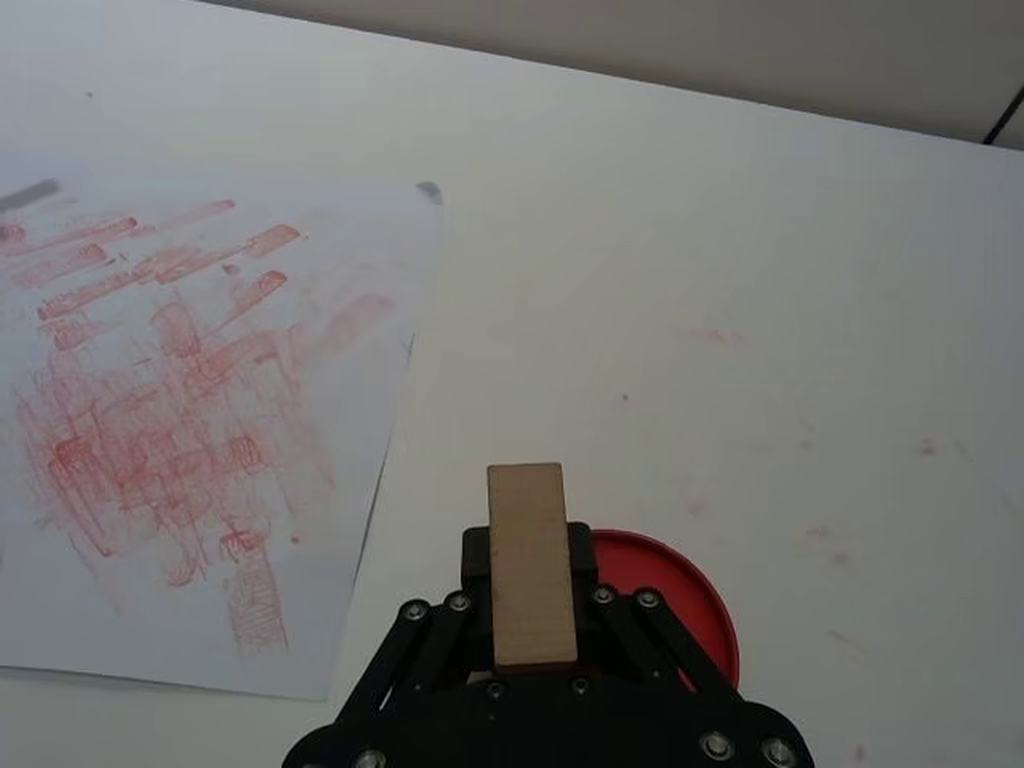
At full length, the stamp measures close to 4.5 cm.
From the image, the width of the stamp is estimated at 1.8 cm.
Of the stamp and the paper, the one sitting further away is the paper.
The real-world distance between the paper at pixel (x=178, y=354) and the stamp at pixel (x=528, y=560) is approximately 14.8 cm.
